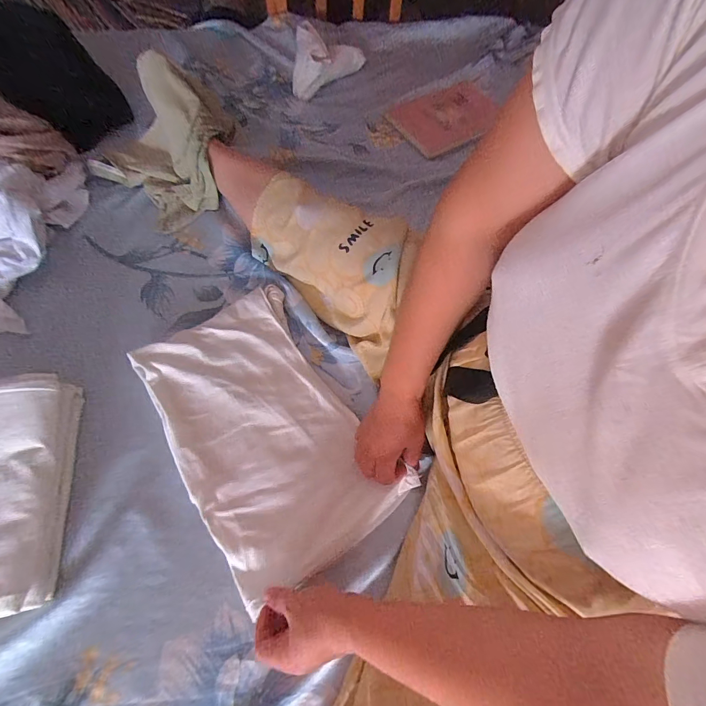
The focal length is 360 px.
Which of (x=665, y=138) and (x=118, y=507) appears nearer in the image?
(x=665, y=138)

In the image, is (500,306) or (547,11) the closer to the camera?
(500,306)

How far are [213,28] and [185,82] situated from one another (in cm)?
39.7

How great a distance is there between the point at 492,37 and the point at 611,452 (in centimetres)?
120.7

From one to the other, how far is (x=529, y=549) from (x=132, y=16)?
6.131 ft

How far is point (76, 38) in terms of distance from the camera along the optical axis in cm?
76.8

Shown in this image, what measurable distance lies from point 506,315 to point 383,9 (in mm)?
1402

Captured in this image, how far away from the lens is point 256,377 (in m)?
0.536

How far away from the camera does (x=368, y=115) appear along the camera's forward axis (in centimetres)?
84.6

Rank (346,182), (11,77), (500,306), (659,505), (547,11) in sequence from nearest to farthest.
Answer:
(659,505)
(500,306)
(346,182)
(11,77)
(547,11)

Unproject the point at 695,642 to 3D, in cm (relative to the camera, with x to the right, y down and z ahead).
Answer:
(16.0, 13.5, 16.8)

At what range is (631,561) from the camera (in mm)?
178

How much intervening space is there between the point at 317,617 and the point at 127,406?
392mm

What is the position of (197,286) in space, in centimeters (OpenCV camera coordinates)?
(-26.5, -11.4, 61.6)

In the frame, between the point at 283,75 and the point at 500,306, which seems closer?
the point at 500,306

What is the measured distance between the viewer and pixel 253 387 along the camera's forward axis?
1.731 feet

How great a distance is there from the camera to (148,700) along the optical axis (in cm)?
37.7

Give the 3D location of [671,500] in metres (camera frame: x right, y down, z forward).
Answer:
(0.144, 0.067, 0.164)

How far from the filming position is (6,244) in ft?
1.849

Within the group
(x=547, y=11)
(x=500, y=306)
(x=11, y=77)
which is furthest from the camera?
(x=547, y=11)

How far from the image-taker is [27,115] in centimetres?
66.1

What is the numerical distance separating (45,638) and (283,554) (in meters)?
0.264

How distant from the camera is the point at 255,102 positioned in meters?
0.833
